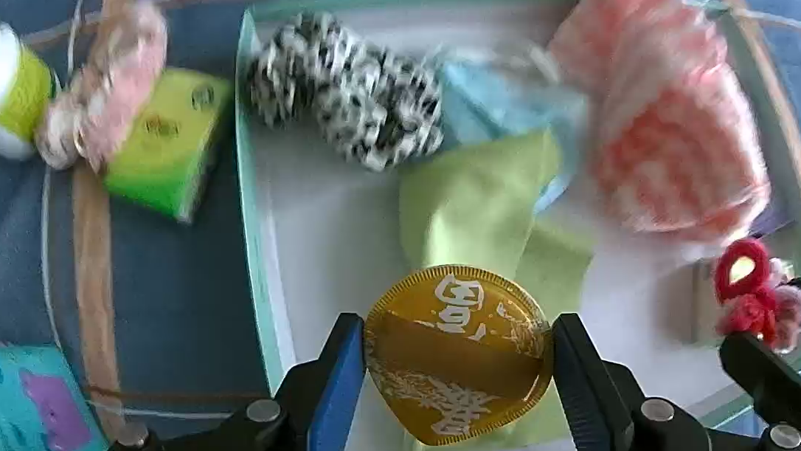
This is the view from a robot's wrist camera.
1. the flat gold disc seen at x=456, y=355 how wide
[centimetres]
Around 5 cm.
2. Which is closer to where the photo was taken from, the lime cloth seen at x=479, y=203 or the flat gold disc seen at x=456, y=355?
The flat gold disc.
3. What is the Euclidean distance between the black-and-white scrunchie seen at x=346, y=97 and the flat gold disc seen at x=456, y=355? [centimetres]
Around 10 cm.
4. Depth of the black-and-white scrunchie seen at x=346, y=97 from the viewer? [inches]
Around 6 in.
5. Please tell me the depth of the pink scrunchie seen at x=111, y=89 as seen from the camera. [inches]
Around 6 in.
